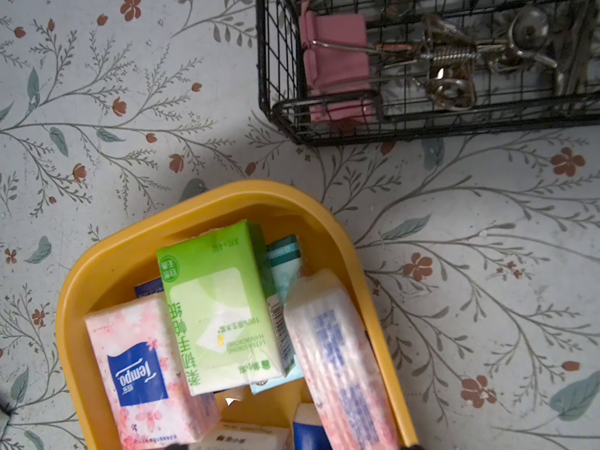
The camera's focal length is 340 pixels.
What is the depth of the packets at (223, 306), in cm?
15.9
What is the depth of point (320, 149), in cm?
21.7
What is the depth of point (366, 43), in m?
0.185
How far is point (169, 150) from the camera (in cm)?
24.0
